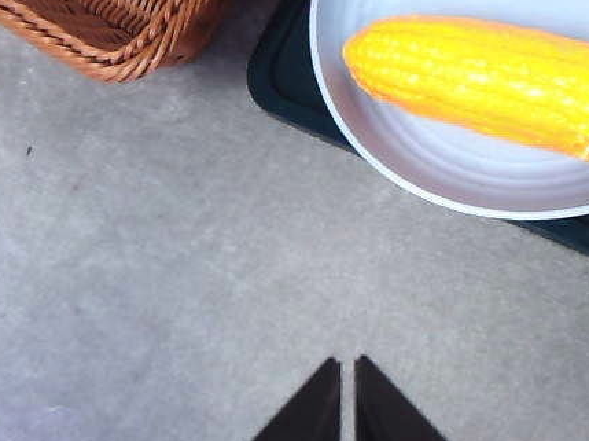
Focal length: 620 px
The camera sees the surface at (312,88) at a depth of 31 centimeters.
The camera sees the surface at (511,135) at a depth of 25 centimeters.
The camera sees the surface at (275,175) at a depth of 31 centimeters.
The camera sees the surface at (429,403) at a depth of 26 centimeters.
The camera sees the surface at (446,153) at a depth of 28 centimeters.
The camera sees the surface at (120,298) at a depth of 33 centimeters.
